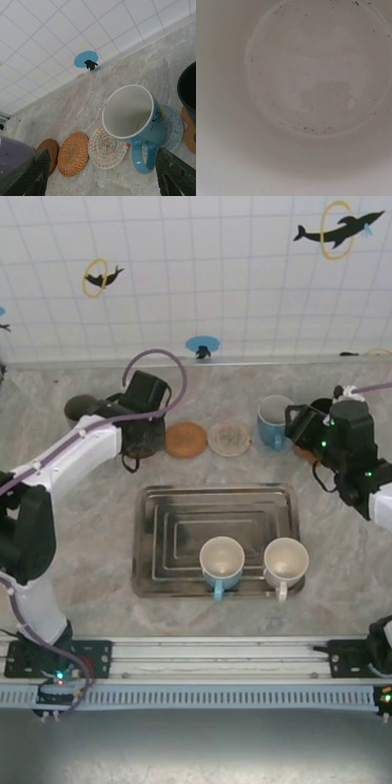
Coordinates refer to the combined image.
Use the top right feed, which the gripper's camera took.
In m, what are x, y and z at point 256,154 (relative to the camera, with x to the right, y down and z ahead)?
(-0.010, 0.015, 0.084)

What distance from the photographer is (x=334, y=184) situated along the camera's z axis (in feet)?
0.222

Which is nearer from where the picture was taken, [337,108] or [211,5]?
[211,5]

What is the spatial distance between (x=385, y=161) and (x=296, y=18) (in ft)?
0.274

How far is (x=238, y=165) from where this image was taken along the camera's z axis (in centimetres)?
7.1

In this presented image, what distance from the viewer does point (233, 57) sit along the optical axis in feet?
0.403

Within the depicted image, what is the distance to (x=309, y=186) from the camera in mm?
67

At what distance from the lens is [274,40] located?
0.135m

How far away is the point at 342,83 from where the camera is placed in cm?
13.4

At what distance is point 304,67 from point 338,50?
1.7 centimetres

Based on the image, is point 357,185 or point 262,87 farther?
point 262,87

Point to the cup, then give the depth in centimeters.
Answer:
(318, 60), 13.5 centimeters

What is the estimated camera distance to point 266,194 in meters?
0.060

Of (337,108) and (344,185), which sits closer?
(344,185)

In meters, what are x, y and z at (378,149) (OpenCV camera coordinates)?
(0.024, 0.015, 0.085)

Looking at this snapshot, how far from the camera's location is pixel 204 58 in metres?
0.098

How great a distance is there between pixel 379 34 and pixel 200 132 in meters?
0.090
